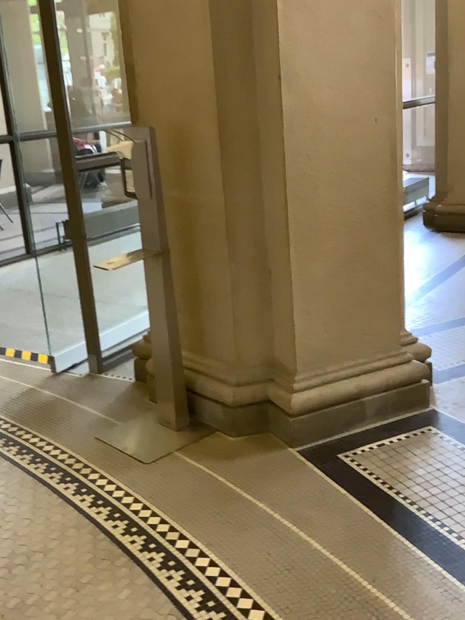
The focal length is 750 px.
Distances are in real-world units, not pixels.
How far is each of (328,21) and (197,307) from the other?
1343mm

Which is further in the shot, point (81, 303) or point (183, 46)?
point (81, 303)

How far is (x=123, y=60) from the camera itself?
11.0 feet

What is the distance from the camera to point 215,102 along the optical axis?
302 centimetres

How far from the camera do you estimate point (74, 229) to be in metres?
4.04

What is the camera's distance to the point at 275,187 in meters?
2.99

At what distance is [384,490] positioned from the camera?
2788 mm

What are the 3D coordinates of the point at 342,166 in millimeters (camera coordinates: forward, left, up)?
(3056, -450, 588)

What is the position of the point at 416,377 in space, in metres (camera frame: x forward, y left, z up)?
(3.41, -0.83, -0.31)

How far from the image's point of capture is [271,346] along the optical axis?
3.23m

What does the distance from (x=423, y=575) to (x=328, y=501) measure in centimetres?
50

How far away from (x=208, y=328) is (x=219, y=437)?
1.58 feet

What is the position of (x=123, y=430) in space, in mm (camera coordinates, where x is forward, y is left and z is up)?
(3445, 495, -548)

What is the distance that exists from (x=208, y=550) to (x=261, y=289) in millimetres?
1133

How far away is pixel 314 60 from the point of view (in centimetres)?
285

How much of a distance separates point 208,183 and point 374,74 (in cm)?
81

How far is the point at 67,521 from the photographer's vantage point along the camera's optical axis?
274 centimetres

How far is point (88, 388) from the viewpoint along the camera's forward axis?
3.98 meters

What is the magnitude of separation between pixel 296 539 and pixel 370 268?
4.20ft
